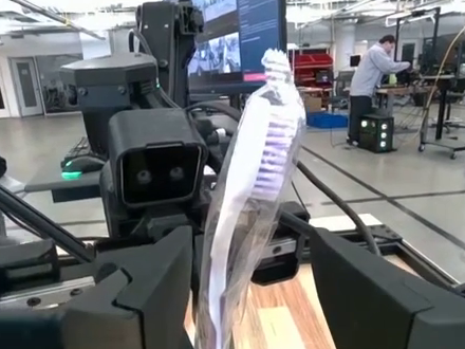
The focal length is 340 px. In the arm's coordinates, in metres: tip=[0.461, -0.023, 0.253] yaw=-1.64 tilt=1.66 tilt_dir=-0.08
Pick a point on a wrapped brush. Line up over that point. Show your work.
Wrapped brush: at (257, 171)
Going straight down, the gripper lands at: (251, 240)
Error right in the image ≈ 0.002 m
Error up in the image ≈ -0.001 m
Image right, in the arm's axes = (cos(yaw), sin(yaw)) = (cos(-1.64), sin(-1.64)) = (-0.069, -0.998)
Image up, in the arm's axes = (-sin(yaw), cos(yaw)) = (0.998, -0.069)
Move = error right × image right + error up × image up = 0.002 × (-0.069, -0.998) + (-0.001) × (0.998, -0.069) = (-0.001, -0.002) m
Target = tip + move = (0.461, -0.023) + (-0.001, -0.002) = (0.460, -0.025) m
Distance to move = √((-0.001)² + (-0.002)²) = 0.002 m
Lined up before moving (within 0.02 m)? 0.002 < 0.02, so yes
